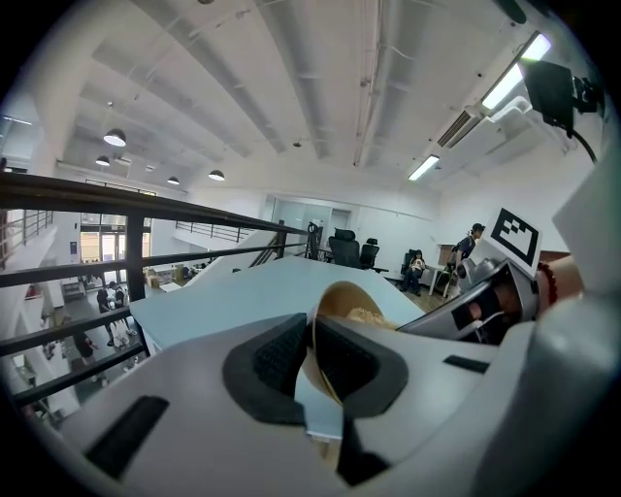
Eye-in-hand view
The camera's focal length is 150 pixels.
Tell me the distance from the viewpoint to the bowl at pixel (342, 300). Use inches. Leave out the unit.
5.7
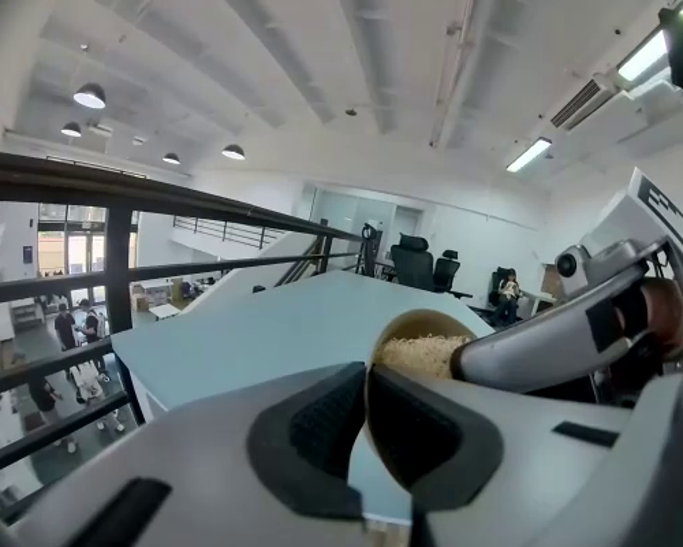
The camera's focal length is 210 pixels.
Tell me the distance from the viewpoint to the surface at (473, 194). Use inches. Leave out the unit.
167.8
